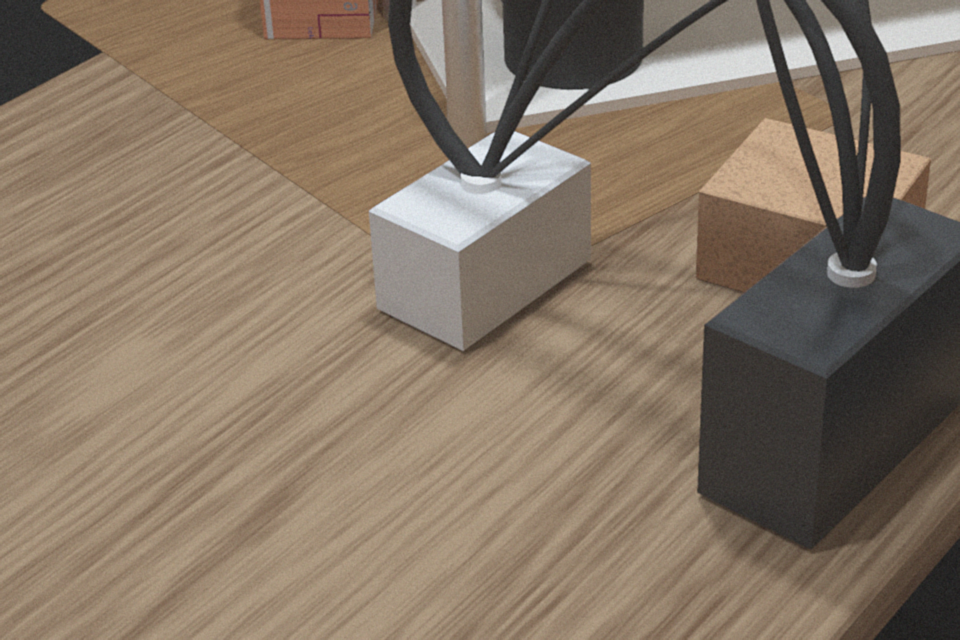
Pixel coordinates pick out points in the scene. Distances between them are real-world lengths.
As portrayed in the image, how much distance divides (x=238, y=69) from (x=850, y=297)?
47.8 centimetres

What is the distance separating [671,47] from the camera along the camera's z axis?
1.086m

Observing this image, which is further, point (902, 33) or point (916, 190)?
point (902, 33)

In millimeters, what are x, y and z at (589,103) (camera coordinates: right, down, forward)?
(60, -118, 1037)

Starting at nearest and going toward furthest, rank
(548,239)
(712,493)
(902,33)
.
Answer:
1. (712,493)
2. (548,239)
3. (902,33)

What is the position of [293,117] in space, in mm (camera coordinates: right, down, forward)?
(-103, -112, 1051)

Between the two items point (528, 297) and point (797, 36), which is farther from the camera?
point (797, 36)

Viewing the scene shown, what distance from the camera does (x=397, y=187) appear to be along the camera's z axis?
38.87 inches

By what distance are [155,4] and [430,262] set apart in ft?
1.320

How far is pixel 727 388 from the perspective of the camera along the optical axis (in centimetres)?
74.0

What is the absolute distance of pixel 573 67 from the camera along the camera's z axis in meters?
1.042

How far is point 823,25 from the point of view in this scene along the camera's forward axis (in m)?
1.102

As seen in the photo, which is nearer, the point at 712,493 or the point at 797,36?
the point at 712,493

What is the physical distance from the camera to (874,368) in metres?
0.733

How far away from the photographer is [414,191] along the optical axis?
0.873 meters

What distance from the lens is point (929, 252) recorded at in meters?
0.763

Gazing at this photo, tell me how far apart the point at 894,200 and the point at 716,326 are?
11.8 cm

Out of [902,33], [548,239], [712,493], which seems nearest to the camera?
[712,493]

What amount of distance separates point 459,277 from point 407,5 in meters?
0.124

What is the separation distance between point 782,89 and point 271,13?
0.492m

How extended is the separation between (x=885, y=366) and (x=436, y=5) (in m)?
0.486

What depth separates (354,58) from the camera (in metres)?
1.104

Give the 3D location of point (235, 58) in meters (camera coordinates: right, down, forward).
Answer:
(-0.143, -0.153, 1.110)
